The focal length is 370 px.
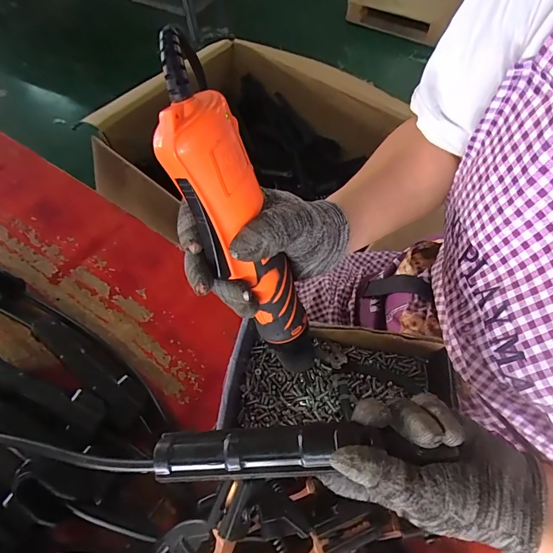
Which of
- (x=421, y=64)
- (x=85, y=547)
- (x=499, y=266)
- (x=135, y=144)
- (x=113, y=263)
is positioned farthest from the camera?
(x=421, y=64)

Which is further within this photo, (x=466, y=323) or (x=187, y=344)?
(x=187, y=344)

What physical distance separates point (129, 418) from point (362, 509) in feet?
0.73

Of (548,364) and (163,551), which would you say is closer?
(548,364)

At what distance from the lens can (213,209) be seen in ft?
0.68

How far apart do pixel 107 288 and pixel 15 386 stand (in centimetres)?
13.6

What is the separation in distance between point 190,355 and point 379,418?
0.23m

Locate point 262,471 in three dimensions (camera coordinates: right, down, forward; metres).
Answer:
(-0.010, 0.129, 0.241)

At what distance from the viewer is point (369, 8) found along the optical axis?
214.2cm

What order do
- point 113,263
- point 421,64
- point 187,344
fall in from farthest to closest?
point 421,64, point 113,263, point 187,344

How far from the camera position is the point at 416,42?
1954 millimetres

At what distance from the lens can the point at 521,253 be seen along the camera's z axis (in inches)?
9.26

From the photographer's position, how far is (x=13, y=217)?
496mm

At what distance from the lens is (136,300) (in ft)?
1.42

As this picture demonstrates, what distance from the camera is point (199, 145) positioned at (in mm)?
181

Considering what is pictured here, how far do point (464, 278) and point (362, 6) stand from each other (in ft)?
8.03

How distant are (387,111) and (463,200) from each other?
0.80 metres

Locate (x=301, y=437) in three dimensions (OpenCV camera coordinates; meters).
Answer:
(0.017, 0.109, 0.247)

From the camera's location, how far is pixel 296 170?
3.273 ft

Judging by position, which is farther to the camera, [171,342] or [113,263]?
[113,263]

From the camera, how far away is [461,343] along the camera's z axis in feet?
0.94

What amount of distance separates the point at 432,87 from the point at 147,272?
0.36 meters

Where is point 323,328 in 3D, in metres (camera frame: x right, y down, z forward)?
(0.046, 0.050, 0.357)
